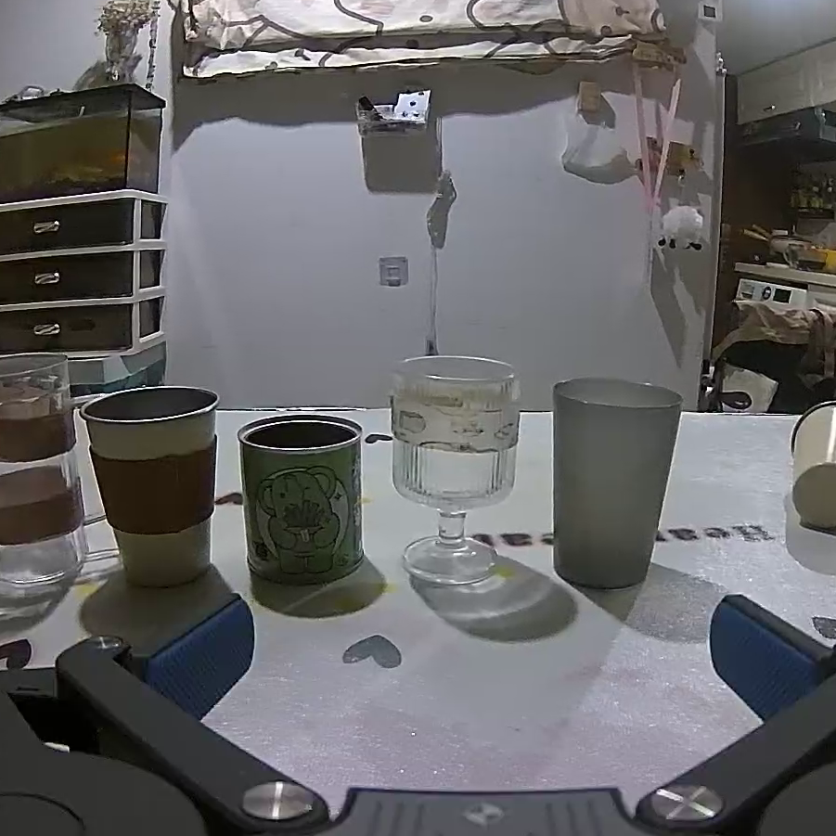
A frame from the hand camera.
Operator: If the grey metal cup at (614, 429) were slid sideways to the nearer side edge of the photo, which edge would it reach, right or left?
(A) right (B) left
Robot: A
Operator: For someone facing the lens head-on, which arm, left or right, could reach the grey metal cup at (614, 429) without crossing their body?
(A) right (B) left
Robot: B
